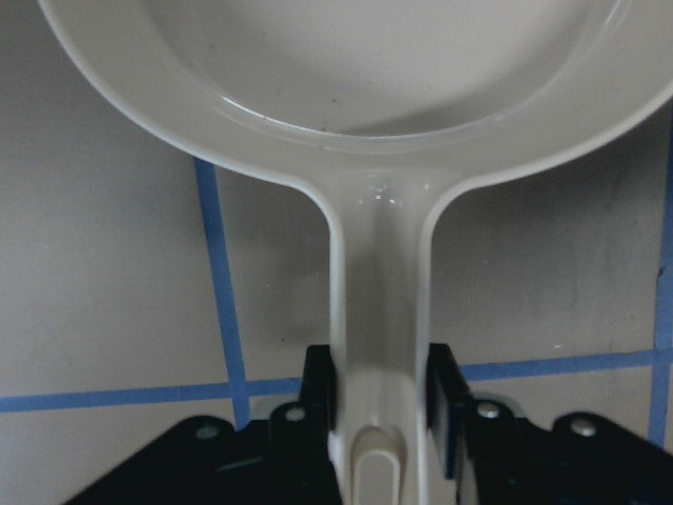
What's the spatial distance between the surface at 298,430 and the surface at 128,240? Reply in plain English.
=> The real-world distance between the surface at 298,430 and the surface at 128,240 is approximately 0.191 m.
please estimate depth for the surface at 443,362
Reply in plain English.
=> From where the picture was taken, the surface at 443,362 is about 0.141 m away.
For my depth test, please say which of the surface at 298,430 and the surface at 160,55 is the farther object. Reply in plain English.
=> Between the surface at 298,430 and the surface at 160,55, the one lying at greater depth is the surface at 160,55.
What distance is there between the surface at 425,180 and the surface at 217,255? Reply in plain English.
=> From the surface at 425,180 to the surface at 217,255 it is 0.145 m.
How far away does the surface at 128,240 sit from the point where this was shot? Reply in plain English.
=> The depth of the surface at 128,240 is 0.258 m.
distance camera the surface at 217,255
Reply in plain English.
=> Looking through the camera, the surface at 217,255 is about 0.260 m away.
